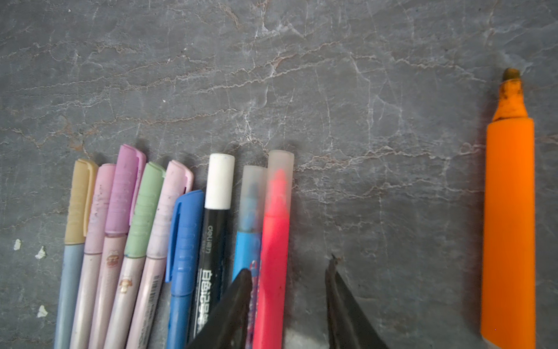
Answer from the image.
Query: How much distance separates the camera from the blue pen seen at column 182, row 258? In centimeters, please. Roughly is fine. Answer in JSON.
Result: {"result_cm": 12}
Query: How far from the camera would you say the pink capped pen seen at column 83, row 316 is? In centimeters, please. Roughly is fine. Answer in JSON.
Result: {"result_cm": 13}
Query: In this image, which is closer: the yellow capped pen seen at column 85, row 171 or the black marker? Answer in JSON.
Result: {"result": "black marker"}
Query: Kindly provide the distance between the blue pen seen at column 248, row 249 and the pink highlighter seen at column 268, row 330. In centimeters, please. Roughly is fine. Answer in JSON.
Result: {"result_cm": 4}
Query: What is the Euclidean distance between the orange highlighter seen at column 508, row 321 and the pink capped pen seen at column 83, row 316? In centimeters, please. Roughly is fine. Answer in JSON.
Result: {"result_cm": 23}
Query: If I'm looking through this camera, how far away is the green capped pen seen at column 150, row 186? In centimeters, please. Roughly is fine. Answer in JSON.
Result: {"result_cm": 13}
